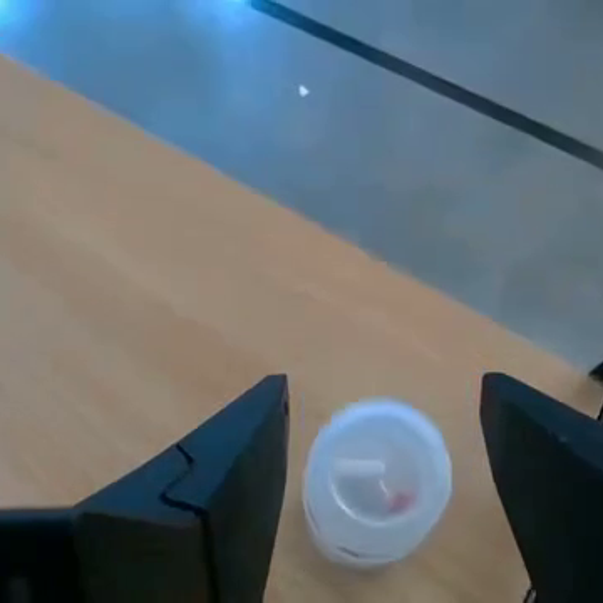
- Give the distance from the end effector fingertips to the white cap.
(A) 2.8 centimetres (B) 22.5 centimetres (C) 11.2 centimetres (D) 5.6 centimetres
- (D) 5.6 centimetres
